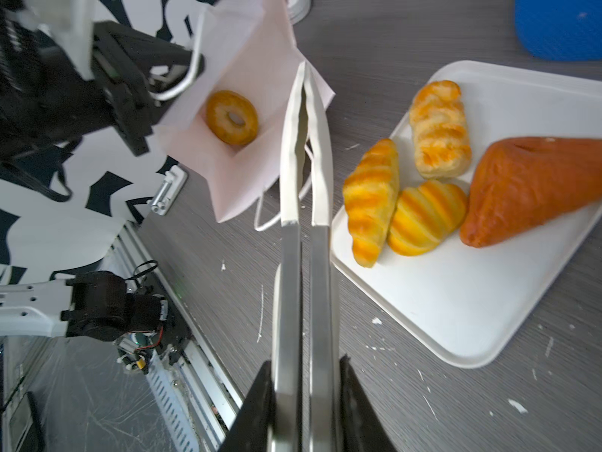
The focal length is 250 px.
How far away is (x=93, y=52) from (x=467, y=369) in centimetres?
40.7

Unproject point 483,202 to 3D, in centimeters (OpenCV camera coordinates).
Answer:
(18.4, -2.2, 25.0)

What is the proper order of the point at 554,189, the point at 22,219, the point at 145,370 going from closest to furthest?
1. the point at 554,189
2. the point at 145,370
3. the point at 22,219

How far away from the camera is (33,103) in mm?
181

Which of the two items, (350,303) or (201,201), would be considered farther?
(201,201)

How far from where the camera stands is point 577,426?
197 millimetres

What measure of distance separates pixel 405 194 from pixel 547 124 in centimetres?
16.8

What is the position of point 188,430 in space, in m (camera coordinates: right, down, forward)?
(-0.167, 0.286, 0.379)

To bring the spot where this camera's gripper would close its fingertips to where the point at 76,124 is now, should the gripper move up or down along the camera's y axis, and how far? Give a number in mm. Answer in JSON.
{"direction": "up", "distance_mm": 126}

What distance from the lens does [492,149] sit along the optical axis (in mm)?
263

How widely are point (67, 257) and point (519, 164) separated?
87.8 centimetres

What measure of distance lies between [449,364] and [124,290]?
475 mm

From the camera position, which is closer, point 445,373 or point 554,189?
point 554,189

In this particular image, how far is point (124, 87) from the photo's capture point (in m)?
0.188

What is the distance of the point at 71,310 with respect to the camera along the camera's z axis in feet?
1.184

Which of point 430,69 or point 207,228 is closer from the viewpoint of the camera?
point 430,69

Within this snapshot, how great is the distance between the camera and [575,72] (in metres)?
0.273

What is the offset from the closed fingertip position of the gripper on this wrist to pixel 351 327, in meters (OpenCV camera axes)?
(0.062, 0.067, 0.218)

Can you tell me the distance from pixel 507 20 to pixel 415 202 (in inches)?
11.17

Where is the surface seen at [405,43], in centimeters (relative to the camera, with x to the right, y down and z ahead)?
(16.7, -27.3, 40.2)

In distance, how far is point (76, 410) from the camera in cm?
53.5

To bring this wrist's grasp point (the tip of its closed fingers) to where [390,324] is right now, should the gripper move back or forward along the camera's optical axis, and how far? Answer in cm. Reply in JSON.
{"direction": "forward", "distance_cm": 19.6}

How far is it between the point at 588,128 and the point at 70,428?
0.947m

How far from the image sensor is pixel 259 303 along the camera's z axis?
392 millimetres

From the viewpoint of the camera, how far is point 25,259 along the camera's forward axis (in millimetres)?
577

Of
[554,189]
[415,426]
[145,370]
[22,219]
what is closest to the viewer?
[554,189]

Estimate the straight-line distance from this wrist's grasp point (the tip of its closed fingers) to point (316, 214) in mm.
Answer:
55
